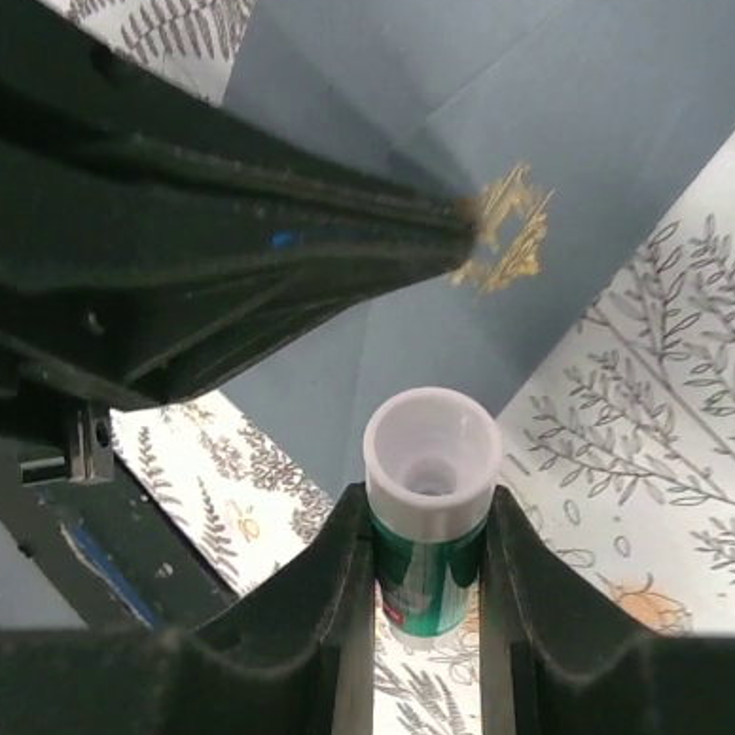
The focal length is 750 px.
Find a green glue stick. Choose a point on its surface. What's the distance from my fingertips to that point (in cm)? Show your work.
Where the fingertips would meet: at (435, 500), depth ~ 14.9 cm
Green glue stick: at (430, 444), depth ~ 11.2 cm
Forward = object depth - fingertip depth = 11.2 - 14.9 = -3.7 cm
Right of the fingertips ~ 0.0 cm
Down from the fingertips ~ -1.3 cm
Distance = sqrt(forward**2 + right**2 + down**2) = sqrt((-3.7)**2 + 0.0**2 + (-1.3)**2) = 3.9 cm
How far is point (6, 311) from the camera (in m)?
0.119
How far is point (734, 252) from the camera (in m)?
0.150
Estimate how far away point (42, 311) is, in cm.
12.8
